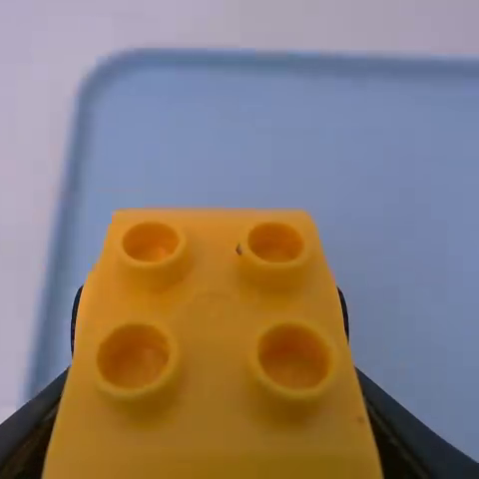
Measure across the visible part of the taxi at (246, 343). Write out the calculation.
Real size ~ 4.5 cm
Endpoints: (75, 343), (348, 343)
Size in the image = 348 - 75 = 273 px
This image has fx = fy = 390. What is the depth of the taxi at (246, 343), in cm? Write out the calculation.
Depth = focal length * real size / size in the image = 390 * 4.5 / 273 = 6.4 cm
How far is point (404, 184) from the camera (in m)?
0.199
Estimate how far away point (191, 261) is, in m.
0.072
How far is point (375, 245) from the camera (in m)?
0.188
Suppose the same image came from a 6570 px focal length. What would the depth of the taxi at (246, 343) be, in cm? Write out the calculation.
Depth = focal length * real size / size in the image = 6570 * 4.5 / 273 = 108.3 cm
